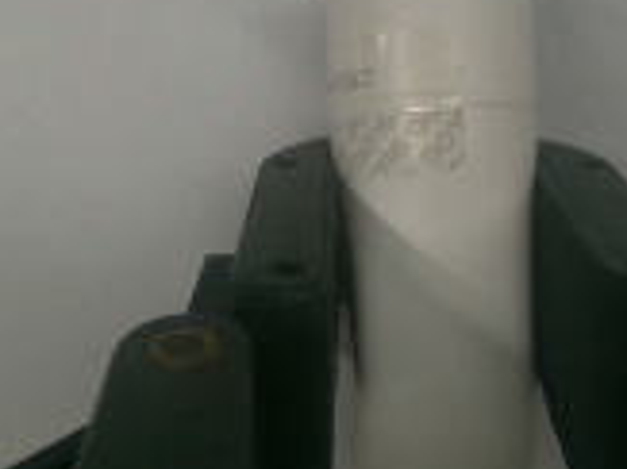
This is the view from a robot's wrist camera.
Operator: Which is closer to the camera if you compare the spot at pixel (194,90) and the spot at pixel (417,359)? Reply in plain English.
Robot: Between the spot at pixel (194,90) and the spot at pixel (417,359), the one more in the foreground is the spot at pixel (417,359).
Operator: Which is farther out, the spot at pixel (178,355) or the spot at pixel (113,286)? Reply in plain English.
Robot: Comparing how far the spot at pixel (178,355) and the spot at pixel (113,286) are from the camera, the farther is the spot at pixel (113,286).
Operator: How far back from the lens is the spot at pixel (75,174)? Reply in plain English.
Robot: The spot at pixel (75,174) is at a depth of 11.2 centimeters.
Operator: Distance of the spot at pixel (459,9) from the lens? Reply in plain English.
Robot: The spot at pixel (459,9) sits 8.5 centimeters from the camera.
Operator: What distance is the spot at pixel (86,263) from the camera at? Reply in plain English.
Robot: The scene depth at the spot at pixel (86,263) is 11.3 centimeters.
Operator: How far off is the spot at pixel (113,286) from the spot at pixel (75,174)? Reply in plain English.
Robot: Between the spot at pixel (75,174) and the spot at pixel (113,286), the distance is 1.6 centimeters.
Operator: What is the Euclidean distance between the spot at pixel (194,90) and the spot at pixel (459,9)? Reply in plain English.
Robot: In the real scene, the spot at pixel (194,90) and the spot at pixel (459,9) are separated by 4.1 centimeters, point to point.
